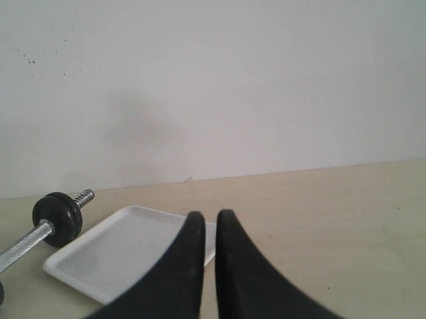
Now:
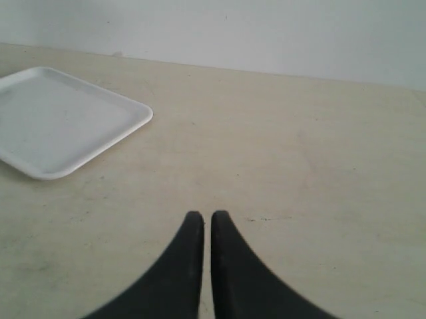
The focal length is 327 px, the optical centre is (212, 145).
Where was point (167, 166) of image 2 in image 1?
hidden
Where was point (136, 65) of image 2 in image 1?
[207, 186]
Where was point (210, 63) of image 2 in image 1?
[273, 169]
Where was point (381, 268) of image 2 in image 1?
out of view
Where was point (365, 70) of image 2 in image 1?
out of view
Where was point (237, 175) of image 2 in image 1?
[326, 287]
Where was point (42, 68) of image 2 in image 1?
[130, 207]
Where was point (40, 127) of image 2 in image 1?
[133, 264]
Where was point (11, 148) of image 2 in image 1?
[111, 290]
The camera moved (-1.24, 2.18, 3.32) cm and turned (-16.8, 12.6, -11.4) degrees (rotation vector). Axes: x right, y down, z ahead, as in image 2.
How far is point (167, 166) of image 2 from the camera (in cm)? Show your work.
In image 1: hidden, so can't triangulate
Depth by eye ~ 39.9 cm
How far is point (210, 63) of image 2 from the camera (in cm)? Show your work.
In image 1: (273, 169)
Lens distortion: small
Without the rotation = (273, 169) rotated by (16.8, -12.6, 11.4) degrees = (204, 77)
Disparity in y = 77 - 63 = 14 px
Pixels from centre = 77 - 145 = -68 px
Depth = (focal length * move down - pixels from centre * move ahead) / disparity = (327 * 2.18 - (-68) * 3.32) / 14 = (712.86 - (-225.76)) / 14 = 938.62 / 14 = 67.0 cm
